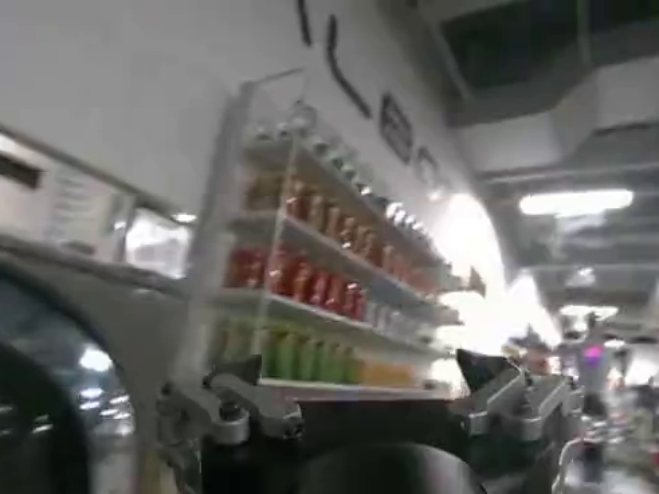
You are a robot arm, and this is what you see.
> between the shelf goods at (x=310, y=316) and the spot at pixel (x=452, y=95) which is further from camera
The spot at pixel (x=452, y=95).
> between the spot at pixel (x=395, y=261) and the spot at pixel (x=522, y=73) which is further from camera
The spot at pixel (x=522, y=73).
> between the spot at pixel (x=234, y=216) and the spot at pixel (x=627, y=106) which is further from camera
The spot at pixel (x=627, y=106).
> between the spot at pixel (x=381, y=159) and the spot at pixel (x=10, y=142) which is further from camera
The spot at pixel (x=381, y=159).
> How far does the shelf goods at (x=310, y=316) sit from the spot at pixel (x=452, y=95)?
3.79 metres.
